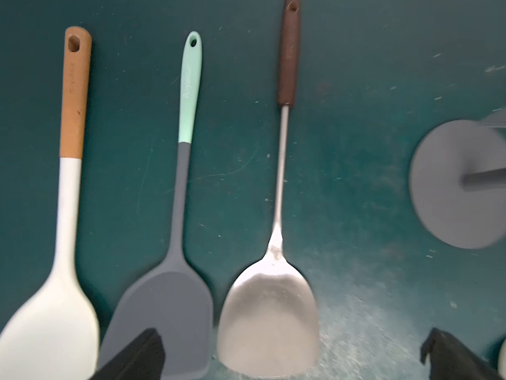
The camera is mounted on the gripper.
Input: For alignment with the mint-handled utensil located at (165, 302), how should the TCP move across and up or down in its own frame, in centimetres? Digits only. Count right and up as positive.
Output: [-12.6, -12.6]
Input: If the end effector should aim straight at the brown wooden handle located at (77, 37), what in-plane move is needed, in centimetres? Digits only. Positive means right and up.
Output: [-21.7, 9.0]
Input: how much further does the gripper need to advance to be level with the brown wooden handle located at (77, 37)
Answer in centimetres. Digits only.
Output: 25.0
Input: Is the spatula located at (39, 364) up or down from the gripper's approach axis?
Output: down
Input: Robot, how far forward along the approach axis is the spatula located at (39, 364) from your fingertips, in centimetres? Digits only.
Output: 9.8
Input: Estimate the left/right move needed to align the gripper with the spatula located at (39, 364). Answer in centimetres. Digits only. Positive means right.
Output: -23.6
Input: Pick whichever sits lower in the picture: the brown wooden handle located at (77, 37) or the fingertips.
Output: the fingertips
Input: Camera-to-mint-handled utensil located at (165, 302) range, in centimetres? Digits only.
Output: 27.0
